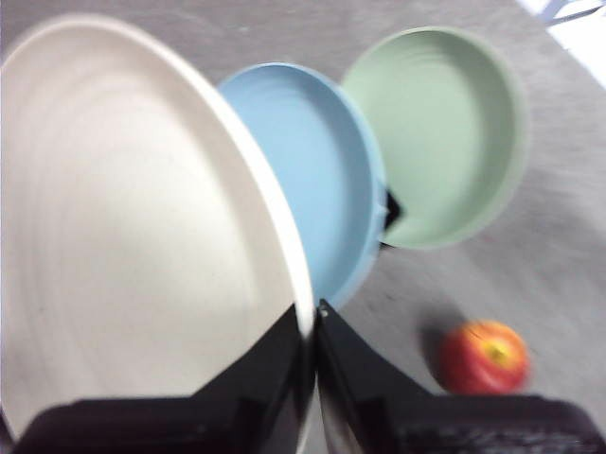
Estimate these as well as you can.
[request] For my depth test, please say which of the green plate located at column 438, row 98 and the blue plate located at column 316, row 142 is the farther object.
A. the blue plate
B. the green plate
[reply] B
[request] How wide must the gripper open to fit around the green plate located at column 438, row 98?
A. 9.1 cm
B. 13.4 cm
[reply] B
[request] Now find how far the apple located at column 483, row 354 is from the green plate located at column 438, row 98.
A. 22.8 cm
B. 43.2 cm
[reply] A
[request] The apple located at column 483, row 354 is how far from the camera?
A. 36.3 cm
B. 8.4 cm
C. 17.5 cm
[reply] A
